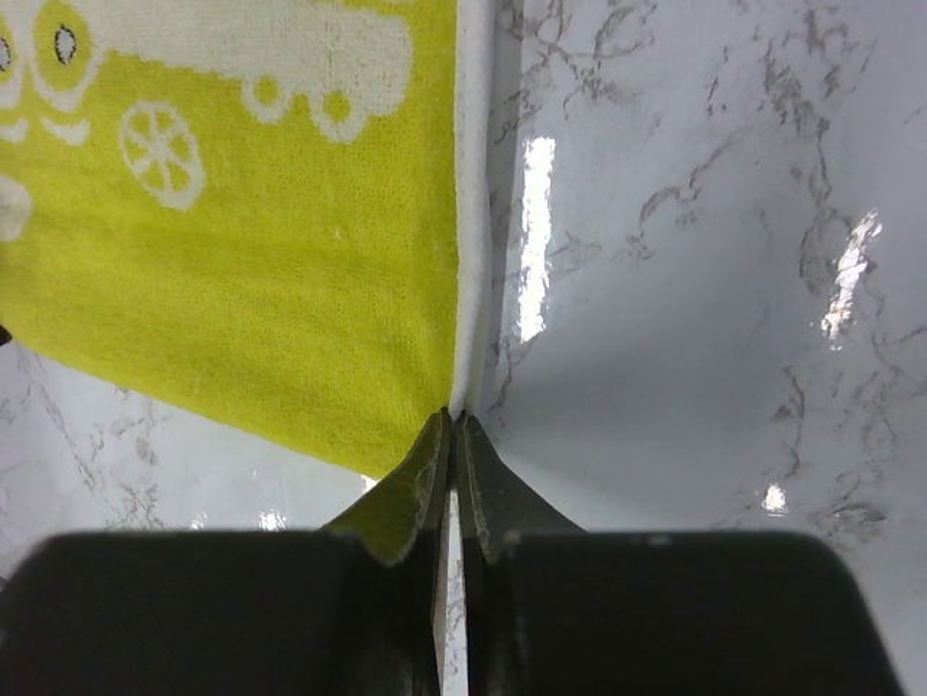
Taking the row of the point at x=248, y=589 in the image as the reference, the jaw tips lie above it.
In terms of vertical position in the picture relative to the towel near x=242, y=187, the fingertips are further down.
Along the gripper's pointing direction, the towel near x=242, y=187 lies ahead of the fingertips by 4.9 cm.
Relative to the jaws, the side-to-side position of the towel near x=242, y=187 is 5.6 cm to the left.
